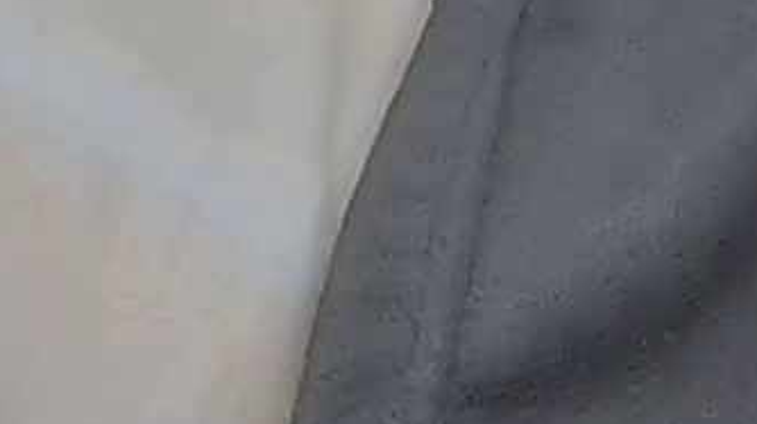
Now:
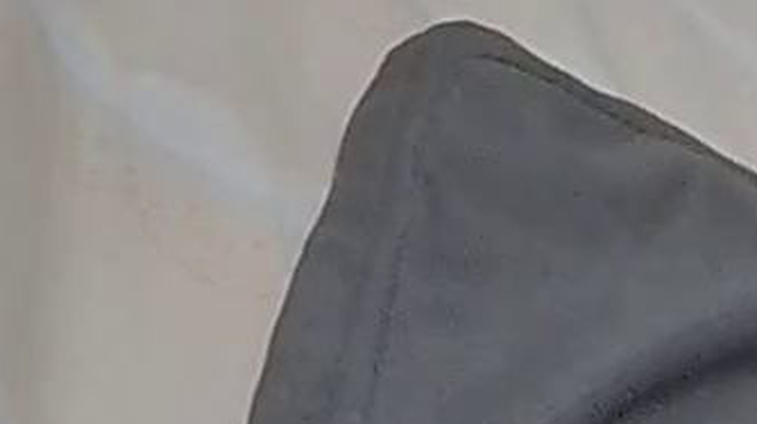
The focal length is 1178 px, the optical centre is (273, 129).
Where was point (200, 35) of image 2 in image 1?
out of view
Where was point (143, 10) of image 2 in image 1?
out of view
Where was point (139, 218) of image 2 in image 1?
out of view
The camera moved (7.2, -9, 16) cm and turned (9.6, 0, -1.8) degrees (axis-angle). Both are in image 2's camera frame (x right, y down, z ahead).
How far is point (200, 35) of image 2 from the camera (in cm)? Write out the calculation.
In image 1: out of view, so can't triangulate
Depth ≈ 21.3 cm
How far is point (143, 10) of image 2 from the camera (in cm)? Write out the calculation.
In image 1: out of view, so can't triangulate
Depth ≈ 21.1 cm
